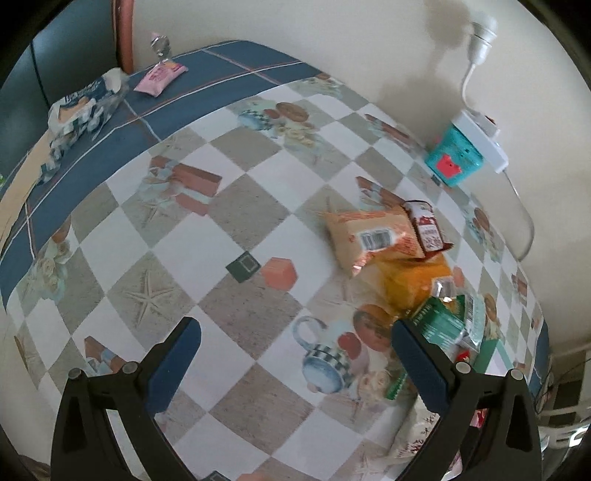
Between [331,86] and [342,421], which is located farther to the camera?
[331,86]

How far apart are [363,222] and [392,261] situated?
0.053m

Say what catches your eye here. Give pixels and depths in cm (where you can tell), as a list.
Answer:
- orange pack (372, 236): 19.3 cm
- pink packet (159, 76)
- green pack (444, 322): 17.0 cm
- tissue pack (84, 107)

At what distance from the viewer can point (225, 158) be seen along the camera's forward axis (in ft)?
0.737

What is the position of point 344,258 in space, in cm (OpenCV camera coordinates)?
(4.4, 0.3, 19.7)

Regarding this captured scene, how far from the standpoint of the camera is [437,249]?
22.2 centimetres

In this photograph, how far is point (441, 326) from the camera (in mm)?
170

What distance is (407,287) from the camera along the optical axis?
18.2cm

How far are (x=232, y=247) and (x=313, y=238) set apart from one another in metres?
0.076

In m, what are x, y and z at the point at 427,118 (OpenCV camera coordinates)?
(0.248, -0.253, 0.314)

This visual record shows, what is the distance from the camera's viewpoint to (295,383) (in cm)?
16.5

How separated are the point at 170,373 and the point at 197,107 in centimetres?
31.9

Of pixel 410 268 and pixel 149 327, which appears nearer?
pixel 149 327

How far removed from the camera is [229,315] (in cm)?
17.3

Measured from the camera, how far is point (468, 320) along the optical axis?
19.9 cm

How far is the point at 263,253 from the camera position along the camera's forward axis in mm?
198

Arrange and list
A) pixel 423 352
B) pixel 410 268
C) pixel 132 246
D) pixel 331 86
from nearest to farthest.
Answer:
1. pixel 423 352
2. pixel 132 246
3. pixel 410 268
4. pixel 331 86

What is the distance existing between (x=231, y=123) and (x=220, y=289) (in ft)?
0.684
